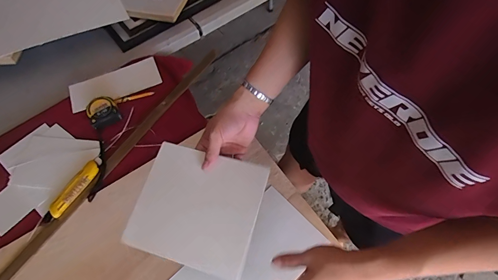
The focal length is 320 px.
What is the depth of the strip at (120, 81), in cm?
80.8
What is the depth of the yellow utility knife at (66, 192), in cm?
65.7
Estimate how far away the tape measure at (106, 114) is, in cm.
73.8
